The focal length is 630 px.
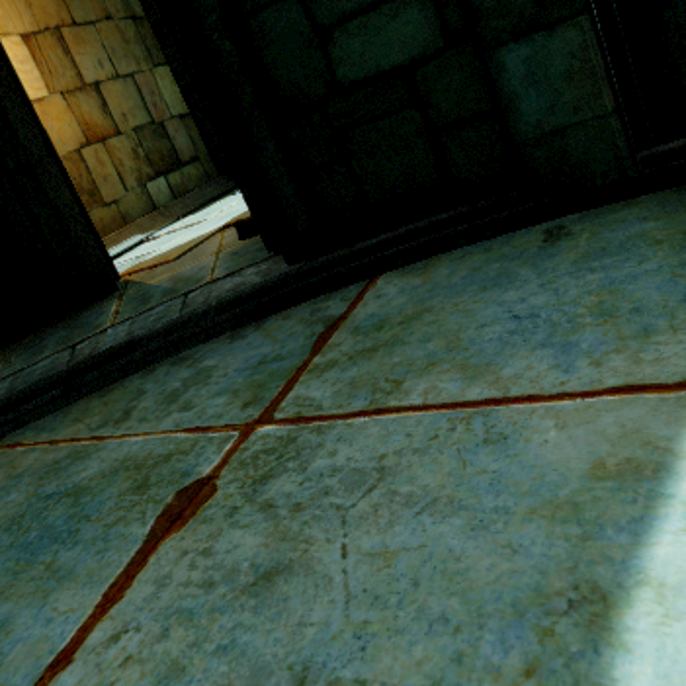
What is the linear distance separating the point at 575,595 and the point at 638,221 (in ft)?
5.47

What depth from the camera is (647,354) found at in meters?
1.60

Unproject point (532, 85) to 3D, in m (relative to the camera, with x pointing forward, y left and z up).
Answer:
(2.51, -0.77, 1.07)

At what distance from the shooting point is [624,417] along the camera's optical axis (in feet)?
4.71

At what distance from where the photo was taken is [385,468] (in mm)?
1597

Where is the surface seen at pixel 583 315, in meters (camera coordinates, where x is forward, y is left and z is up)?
(1.89, -0.69, 0.09)

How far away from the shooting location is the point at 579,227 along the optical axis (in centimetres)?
252

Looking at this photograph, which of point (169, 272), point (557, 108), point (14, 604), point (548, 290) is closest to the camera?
point (14, 604)

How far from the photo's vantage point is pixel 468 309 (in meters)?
2.23

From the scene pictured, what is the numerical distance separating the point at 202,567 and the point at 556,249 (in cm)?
169

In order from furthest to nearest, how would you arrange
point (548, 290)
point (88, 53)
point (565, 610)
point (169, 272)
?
point (88, 53), point (169, 272), point (548, 290), point (565, 610)

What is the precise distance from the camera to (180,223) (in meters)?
7.54

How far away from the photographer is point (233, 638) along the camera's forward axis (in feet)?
4.25

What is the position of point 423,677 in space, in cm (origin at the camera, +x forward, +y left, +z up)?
(108, -12, -51)

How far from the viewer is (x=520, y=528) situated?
4.16 ft

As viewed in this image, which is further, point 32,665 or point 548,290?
point 548,290

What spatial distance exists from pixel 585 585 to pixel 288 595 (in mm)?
566

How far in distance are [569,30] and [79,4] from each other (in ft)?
24.2

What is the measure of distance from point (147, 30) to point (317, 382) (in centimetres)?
831

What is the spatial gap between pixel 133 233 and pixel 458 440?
687 cm

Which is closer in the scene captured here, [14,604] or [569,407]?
[569,407]

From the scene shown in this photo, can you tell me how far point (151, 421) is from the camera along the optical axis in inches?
95.9

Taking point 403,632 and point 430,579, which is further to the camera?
point 430,579
